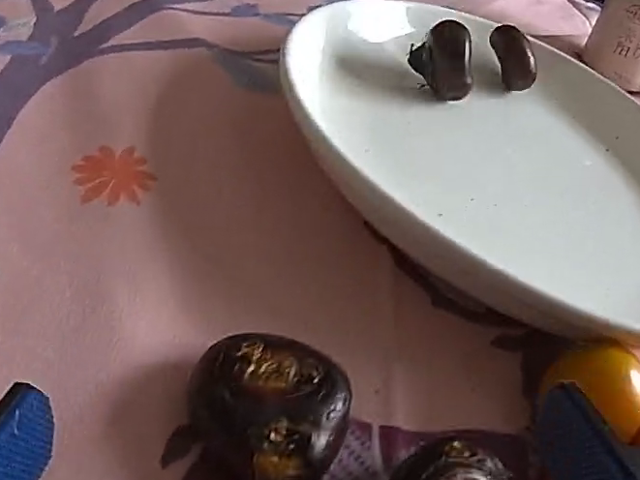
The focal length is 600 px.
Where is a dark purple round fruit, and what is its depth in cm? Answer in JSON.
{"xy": [265, 398], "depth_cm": 14.1}
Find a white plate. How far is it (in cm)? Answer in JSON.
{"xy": [551, 201], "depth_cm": 26.8}
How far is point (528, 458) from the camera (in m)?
0.167
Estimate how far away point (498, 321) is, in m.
0.208
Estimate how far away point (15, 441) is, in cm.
9.3
